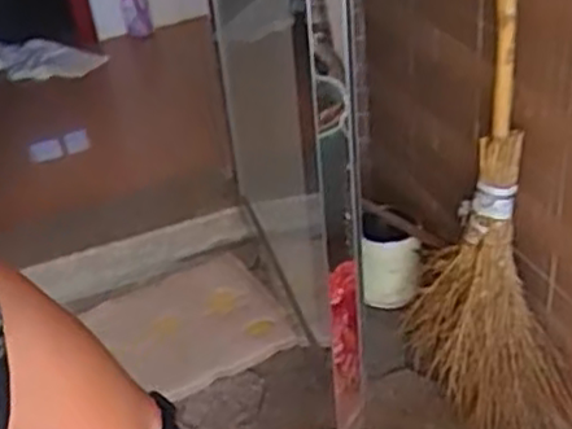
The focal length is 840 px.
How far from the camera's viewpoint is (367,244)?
171.9 centimetres

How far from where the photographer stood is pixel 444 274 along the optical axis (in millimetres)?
1517

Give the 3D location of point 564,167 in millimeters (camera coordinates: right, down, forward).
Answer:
(427, -71, 1297)

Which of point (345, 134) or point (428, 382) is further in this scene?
point (345, 134)

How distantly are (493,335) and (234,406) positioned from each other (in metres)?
0.517

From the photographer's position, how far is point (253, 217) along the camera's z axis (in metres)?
1.959

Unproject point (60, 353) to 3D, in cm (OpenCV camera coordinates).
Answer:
(-10.7, 6.6, 39.2)

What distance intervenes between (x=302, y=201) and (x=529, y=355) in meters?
0.697

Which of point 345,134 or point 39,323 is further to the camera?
point 345,134

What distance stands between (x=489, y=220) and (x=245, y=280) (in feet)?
2.267

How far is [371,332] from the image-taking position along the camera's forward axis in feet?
5.776

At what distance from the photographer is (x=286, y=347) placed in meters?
1.740

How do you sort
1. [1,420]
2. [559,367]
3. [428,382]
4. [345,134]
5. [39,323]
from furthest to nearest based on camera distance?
1. [345,134]
2. [428,382]
3. [559,367]
4. [39,323]
5. [1,420]

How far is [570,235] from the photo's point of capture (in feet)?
4.299

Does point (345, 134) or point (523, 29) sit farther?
point (345, 134)

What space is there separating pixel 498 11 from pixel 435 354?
2.156 feet

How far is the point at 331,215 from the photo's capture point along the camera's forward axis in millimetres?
1898

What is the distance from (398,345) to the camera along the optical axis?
1689mm

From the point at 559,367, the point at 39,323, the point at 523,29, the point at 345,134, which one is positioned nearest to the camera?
the point at 39,323

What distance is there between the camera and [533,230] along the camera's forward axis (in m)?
1.376

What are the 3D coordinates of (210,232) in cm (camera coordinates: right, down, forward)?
(-18.3, 4.5, 202.7)

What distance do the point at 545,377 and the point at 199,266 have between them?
85.5 centimetres

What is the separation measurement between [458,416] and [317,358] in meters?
0.303
